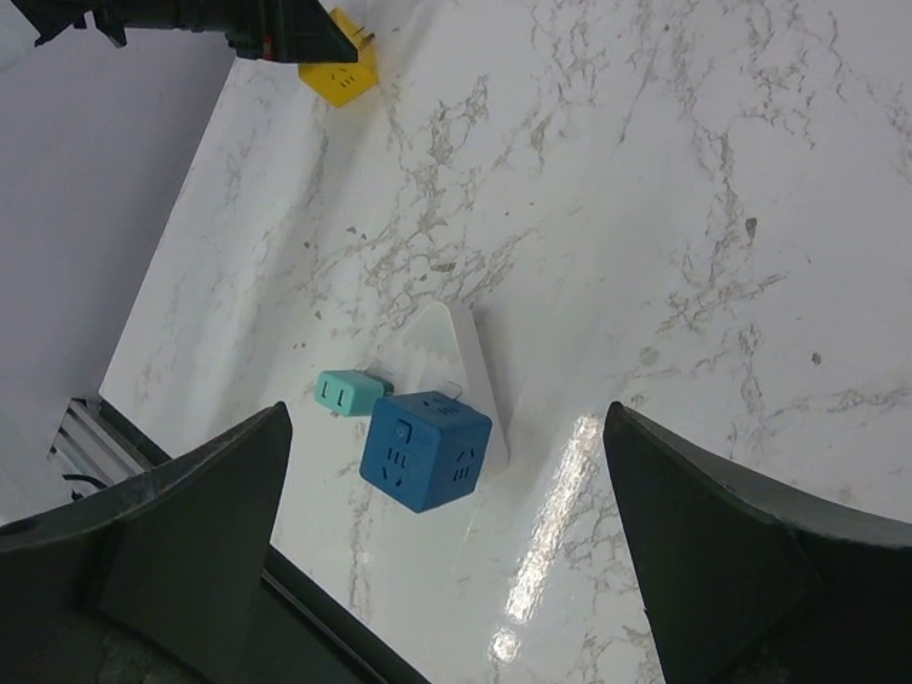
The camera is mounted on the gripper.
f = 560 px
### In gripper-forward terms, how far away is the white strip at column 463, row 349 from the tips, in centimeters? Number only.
18.1

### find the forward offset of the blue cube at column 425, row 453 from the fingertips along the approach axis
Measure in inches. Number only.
3.6

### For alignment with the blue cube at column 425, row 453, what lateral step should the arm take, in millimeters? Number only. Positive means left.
15

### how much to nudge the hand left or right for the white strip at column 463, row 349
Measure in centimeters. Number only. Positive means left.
-1.1

